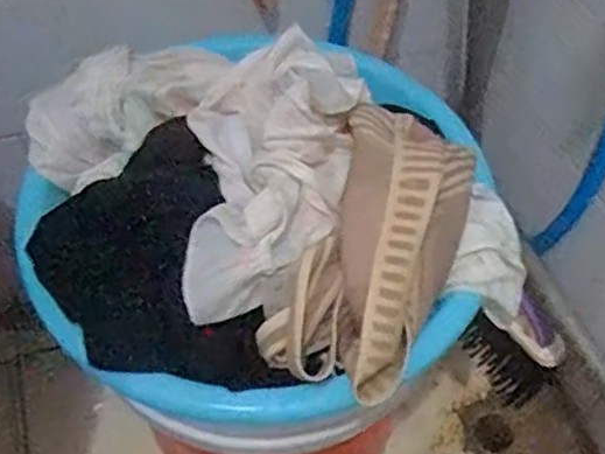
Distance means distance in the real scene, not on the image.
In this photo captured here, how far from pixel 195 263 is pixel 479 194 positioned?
0.227m

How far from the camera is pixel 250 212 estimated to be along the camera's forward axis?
1.425 feet

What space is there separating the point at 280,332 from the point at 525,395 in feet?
1.768

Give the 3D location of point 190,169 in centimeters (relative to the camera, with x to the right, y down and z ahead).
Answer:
(-7.3, -3.8, 48.8)

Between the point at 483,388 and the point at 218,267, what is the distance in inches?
22.25

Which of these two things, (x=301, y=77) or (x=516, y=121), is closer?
(x=301, y=77)

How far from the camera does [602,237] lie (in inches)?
26.98

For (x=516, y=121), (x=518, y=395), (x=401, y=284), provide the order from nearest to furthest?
1. (x=401, y=284)
2. (x=516, y=121)
3. (x=518, y=395)

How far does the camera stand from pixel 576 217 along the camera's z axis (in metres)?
0.723

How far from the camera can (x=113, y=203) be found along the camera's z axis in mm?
494

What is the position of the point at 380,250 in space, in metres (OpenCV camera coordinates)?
(0.046, 0.014, 0.432)

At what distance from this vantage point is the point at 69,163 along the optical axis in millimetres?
544

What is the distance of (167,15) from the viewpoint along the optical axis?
2.284 feet

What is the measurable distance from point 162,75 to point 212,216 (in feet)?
0.463

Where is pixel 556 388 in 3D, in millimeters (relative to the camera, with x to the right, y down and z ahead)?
(304, 193, 866)

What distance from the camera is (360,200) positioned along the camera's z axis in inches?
17.81

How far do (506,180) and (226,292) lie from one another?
470 mm

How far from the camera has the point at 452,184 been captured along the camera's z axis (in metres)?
0.480

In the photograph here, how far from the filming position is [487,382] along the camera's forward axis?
0.892 m

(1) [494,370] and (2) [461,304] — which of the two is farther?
(1) [494,370]

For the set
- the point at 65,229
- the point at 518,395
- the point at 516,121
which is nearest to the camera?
the point at 65,229

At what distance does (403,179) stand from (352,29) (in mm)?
344
